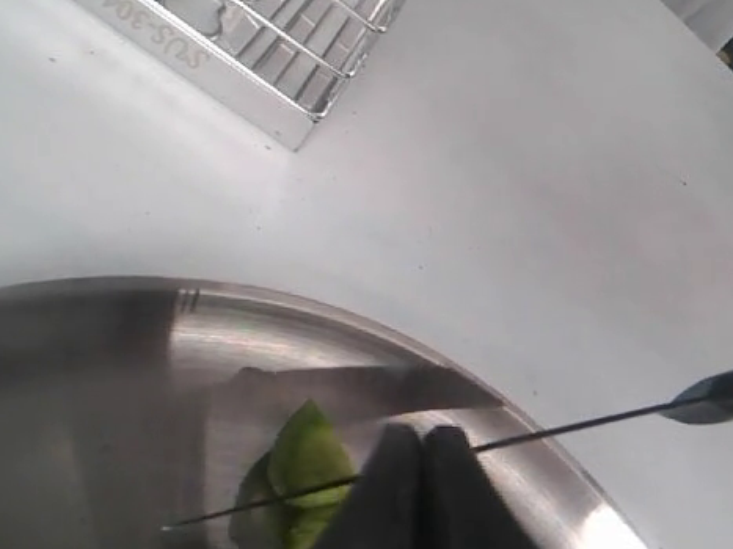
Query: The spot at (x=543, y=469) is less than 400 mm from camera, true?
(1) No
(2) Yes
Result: (2)
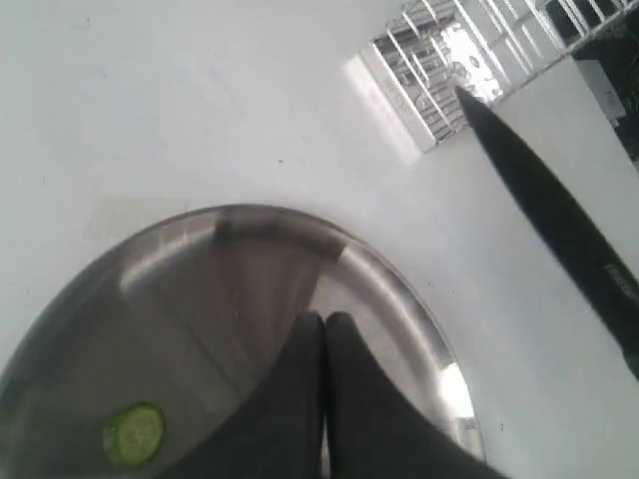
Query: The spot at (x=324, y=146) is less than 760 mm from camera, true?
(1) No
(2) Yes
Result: (2)
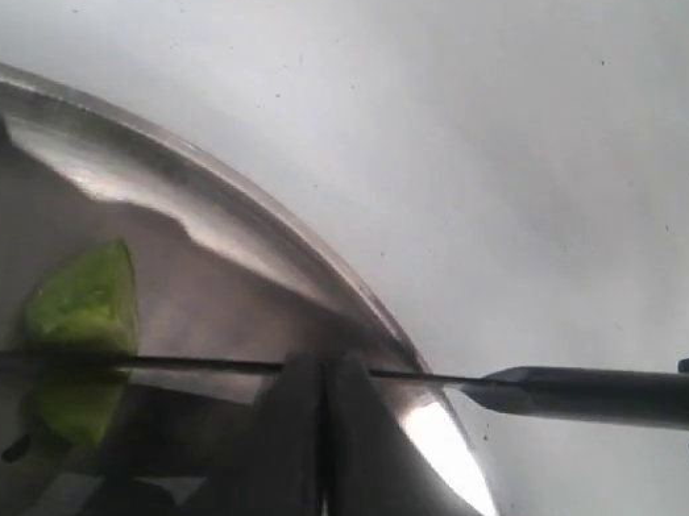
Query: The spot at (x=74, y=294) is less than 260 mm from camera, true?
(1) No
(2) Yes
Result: (2)
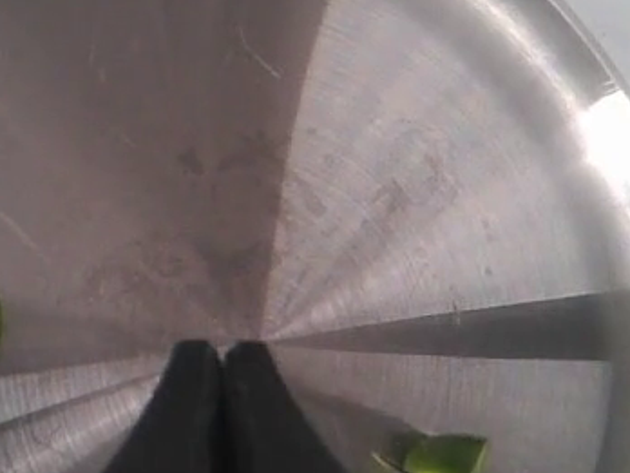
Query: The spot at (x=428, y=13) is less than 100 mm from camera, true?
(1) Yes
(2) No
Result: (2)
